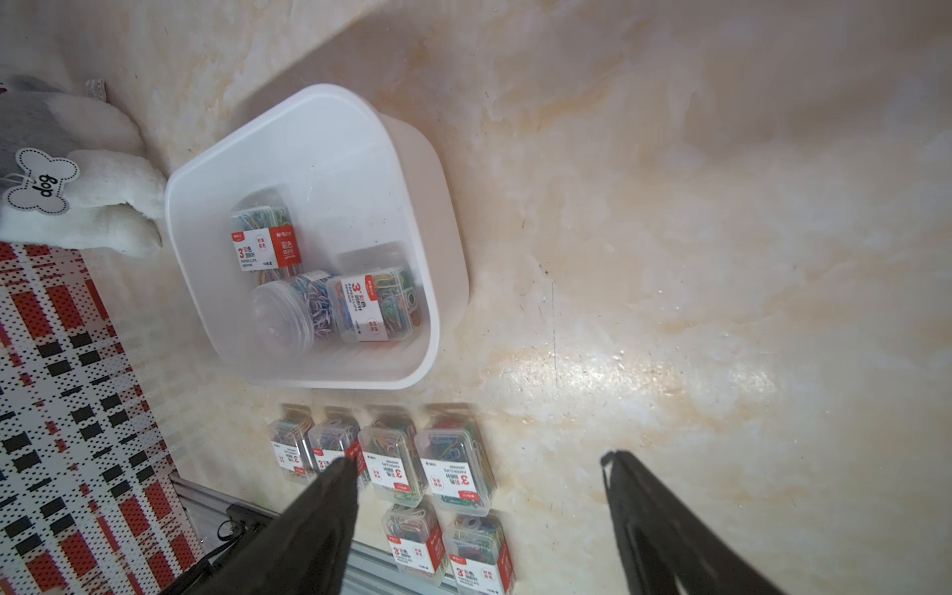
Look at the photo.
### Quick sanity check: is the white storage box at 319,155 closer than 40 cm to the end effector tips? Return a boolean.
True

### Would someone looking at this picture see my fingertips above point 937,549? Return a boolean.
True

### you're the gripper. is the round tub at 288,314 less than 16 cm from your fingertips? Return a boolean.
False

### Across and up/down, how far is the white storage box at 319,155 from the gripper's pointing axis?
Left by 12.7 cm, up by 6.2 cm

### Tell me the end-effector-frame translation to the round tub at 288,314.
Left by 14.7 cm, down by 3.9 cm, forward by 15.7 cm

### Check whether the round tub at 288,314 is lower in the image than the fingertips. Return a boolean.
False

